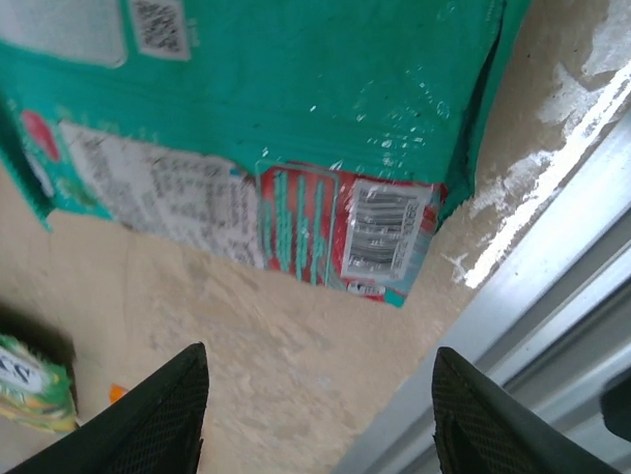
sensor-to-point (431, 98) distance - 0.080 m
the teal packet near (248, 107) camera distance - 0.089 m
farther from lens, point (424, 458) or point (462, 34) - point (424, 458)
distant one of point (553, 388), point (418, 37) - point (553, 388)
farther target (point (427, 310), point (113, 113)) - point (427, 310)
